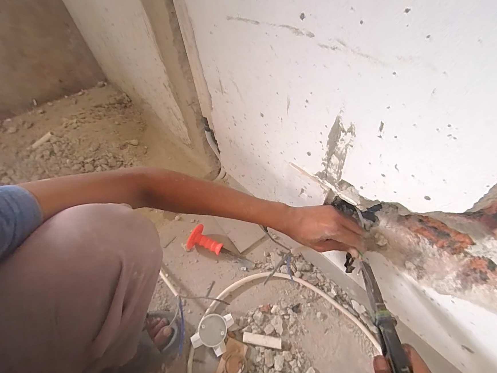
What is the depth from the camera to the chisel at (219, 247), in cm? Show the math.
Edges: (195, 226), (252, 268)
Actual span parallel to the image plane: about 20.6 cm
Span in the image = sqrt((252 - 195)^2 + (268 - 226)^2) = 71 px
Focal length: about 220 px
Depth = focal length * actual span / span in the image = 220 * 20.6 / 71 = 63.8 cm
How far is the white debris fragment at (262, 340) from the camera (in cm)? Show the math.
Edges: (242, 337), (282, 344)
Actual span parallel to the image plane: about 9.2 cm
Span in the image = sqrt((282 - 242)^2 + (344 - 337)^2) = 41 px
Depth = focal length * actual span / span in the image = 220 * 9.2 / 41 = 49.4 cm
